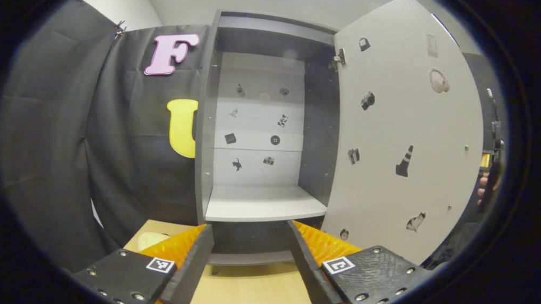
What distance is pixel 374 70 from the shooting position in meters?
0.287

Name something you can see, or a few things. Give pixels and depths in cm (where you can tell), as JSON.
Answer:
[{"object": "table", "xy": [251, 298]}, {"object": "dark grey cabinet", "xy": [261, 202], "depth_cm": 52.5}]

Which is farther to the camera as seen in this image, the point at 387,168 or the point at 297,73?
the point at 297,73

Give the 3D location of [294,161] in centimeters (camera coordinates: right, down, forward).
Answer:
(10.4, 4.5, 72.9)

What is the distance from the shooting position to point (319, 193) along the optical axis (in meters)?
0.551

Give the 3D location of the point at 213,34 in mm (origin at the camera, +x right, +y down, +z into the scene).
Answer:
(-137, -346, 327)

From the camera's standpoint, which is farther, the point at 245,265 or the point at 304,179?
the point at 304,179

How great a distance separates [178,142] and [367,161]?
756 millimetres

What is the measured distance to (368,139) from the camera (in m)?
0.338

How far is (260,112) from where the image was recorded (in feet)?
2.205

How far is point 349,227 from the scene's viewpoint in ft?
1.199

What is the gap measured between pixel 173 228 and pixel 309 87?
1.034 m

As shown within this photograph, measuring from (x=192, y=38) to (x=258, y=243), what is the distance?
1.219 metres

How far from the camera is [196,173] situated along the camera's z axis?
37.2cm

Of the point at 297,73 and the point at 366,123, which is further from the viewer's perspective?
the point at 297,73

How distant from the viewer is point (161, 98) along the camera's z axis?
0.689 meters

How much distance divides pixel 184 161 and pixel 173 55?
67.1cm

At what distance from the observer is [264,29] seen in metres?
0.375
